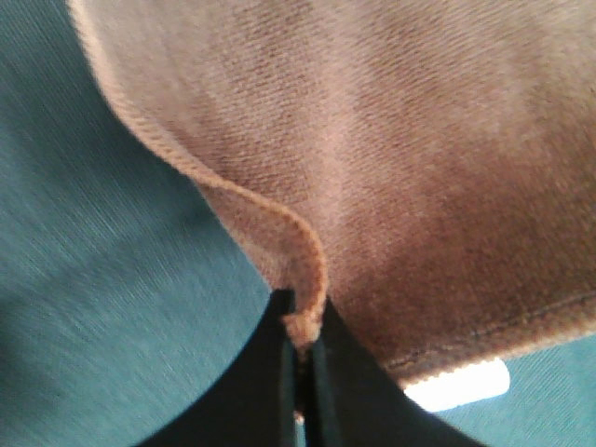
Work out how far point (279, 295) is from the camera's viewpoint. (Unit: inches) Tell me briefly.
Relative to the camera, point (279, 295) sits at a depth of 4.4 in.
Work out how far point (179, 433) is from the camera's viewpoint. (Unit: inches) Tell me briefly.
Relative to the camera, point (179, 433) sits at a depth of 2.4 in.
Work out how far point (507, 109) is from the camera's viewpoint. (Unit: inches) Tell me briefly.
Relative to the camera, point (507, 109) sits at a depth of 5.9 in.
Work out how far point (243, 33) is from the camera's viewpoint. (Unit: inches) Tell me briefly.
Relative to the camera, point (243, 33) sits at a depth of 5.3 in.
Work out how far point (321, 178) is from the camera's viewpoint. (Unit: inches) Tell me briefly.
Relative to the camera, point (321, 178) sits at a depth of 5.7 in.
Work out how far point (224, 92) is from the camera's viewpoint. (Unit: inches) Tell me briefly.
Relative to the camera, point (224, 92) sits at a depth of 5.4 in.
